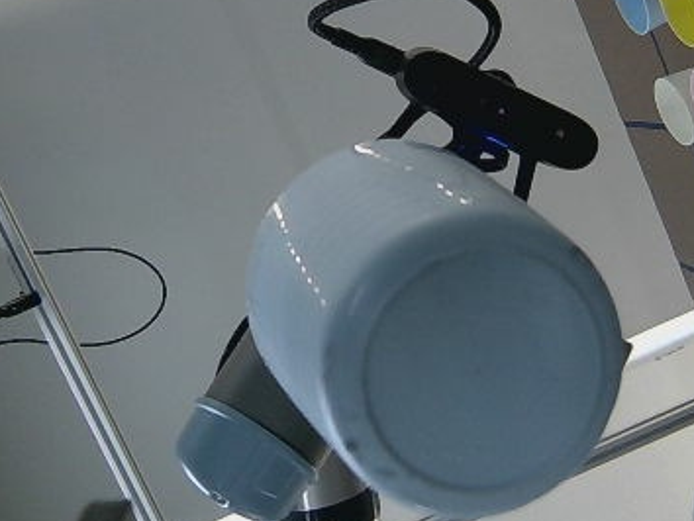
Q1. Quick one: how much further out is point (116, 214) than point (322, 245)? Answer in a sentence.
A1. Measured from the camera, point (116, 214) sits behind point (322, 245) by 2.307 m.

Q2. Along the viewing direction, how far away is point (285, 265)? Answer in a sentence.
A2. Point (285, 265) lies at roughly 0.275 m from the camera.

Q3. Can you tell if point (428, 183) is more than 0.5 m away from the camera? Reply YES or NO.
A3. NO

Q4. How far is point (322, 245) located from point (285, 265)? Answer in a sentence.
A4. Taking depth into account, point (322, 245) and point (285, 265) are 0.023 m apart.

